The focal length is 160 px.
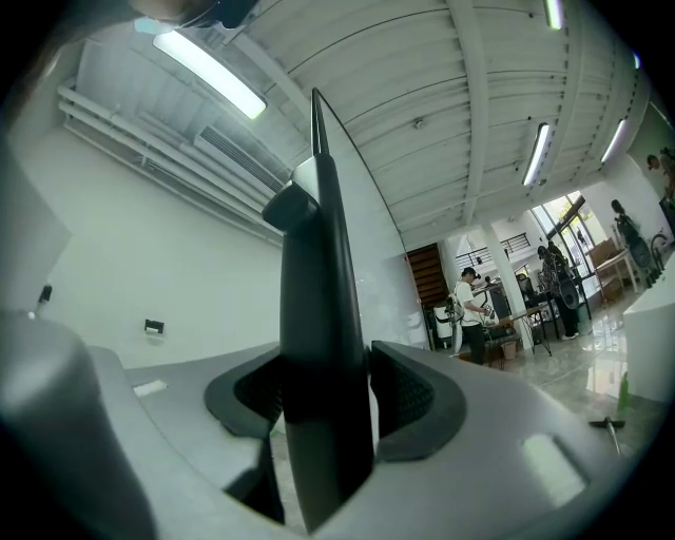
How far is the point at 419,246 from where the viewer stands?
315.1 centimetres

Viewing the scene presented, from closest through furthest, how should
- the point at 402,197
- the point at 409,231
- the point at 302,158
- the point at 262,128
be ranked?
1. the point at 262,128
2. the point at 302,158
3. the point at 402,197
4. the point at 409,231

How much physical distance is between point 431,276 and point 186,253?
4.882 meters

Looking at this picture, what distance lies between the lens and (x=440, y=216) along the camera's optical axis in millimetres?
2720

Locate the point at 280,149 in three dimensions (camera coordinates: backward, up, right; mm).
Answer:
(-1412, 1232, -568)

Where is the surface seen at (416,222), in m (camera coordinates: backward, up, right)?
(-2.870, 0.865, 1.615)

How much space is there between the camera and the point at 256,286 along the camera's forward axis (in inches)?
76.97

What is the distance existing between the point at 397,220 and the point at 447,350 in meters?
2.759

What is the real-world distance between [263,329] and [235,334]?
36.9 cm

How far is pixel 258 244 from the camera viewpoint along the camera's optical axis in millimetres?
2206

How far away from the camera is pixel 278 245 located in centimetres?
247.5

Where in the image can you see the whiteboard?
(322, 316)

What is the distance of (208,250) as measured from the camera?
5.021 feet

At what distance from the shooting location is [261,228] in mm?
2224

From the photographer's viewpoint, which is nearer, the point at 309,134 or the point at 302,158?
the point at 309,134

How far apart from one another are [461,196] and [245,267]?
3574mm

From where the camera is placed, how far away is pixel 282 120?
1.148 metres

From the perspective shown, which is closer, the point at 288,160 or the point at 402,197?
the point at 288,160
